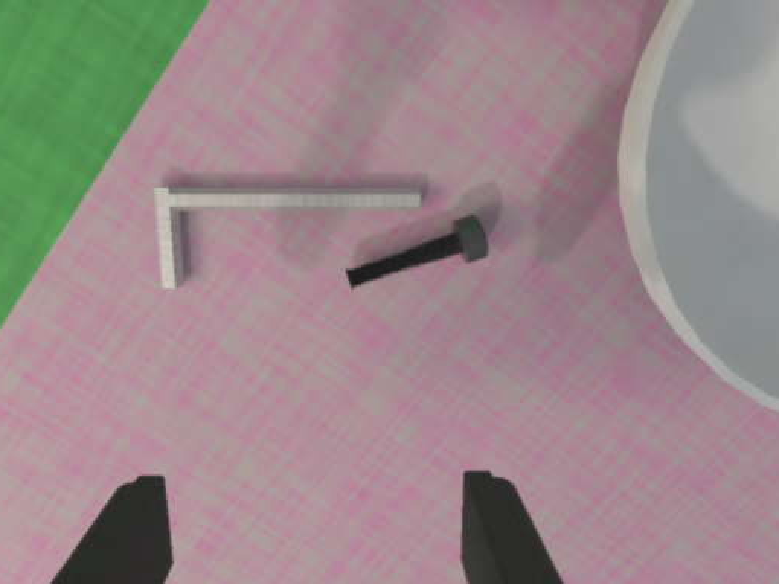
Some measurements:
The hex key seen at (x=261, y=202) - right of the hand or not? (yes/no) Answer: no
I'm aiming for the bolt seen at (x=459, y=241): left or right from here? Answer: right
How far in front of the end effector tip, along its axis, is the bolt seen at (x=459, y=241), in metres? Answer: 0.055 m
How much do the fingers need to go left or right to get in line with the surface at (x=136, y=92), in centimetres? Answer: left: 6.1 cm
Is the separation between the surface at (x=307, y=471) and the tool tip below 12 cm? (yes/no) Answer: yes
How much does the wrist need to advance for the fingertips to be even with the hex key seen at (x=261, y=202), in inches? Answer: 2.3 in
